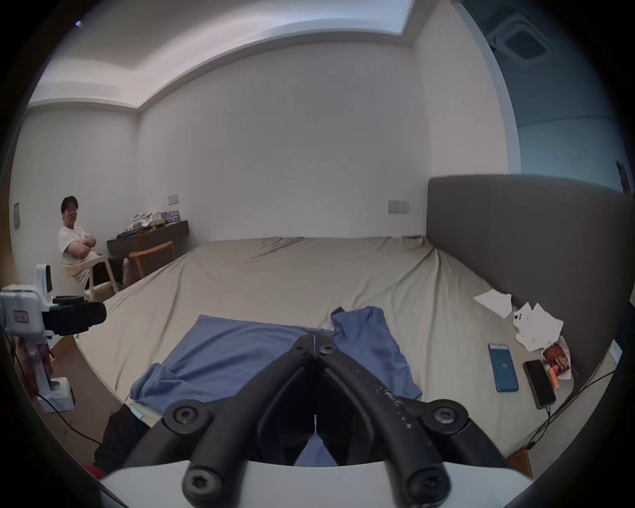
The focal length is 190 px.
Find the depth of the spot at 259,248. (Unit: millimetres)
about 1319 millimetres
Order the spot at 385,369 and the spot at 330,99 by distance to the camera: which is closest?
the spot at 385,369
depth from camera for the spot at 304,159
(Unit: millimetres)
about 1341 millimetres
